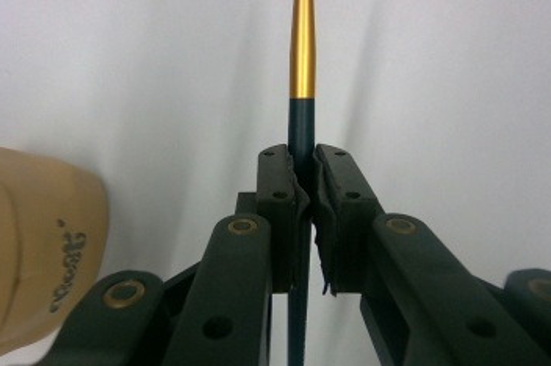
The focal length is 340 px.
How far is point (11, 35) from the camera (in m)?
0.162
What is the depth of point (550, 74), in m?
0.157
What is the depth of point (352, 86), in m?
0.160
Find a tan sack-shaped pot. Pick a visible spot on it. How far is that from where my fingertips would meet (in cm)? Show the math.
Where the fingertips would meet: at (309, 193), depth ≈ 11.2 cm
Tan sack-shaped pot: at (28, 210), depth ≈ 11.2 cm
Ahead = object depth - fingertip depth = 11.2 - 11.2 = 0.0 cm
Right of the fingertips ≈ -9.3 cm
Down from the fingertips ≈ 0.6 cm
Distance = √(ahead² + right² + down²) = √(0.0² + (-9.3)² + 0.6²) = 9.3 cm
